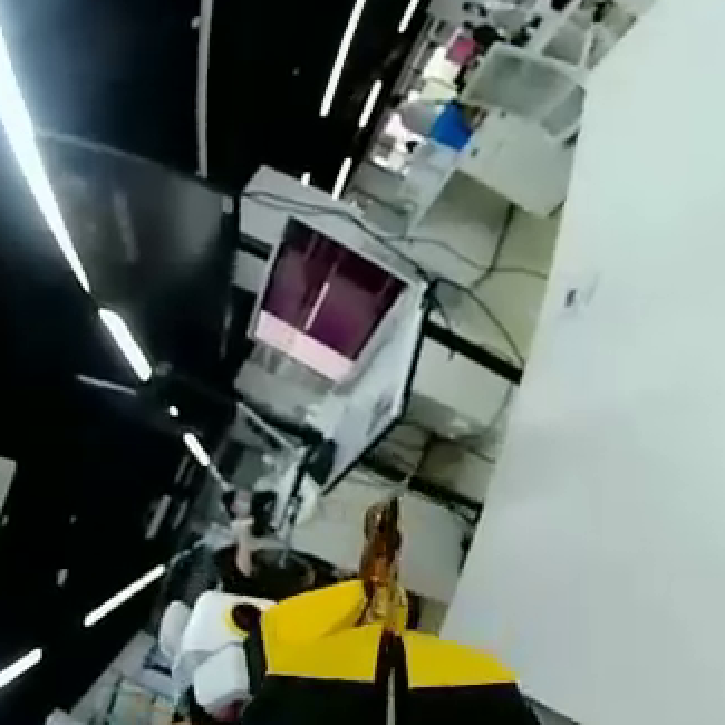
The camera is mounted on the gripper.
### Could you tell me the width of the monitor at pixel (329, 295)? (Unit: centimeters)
Approximately 21.5 cm

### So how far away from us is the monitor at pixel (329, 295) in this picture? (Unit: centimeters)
Approximately 77.2 cm

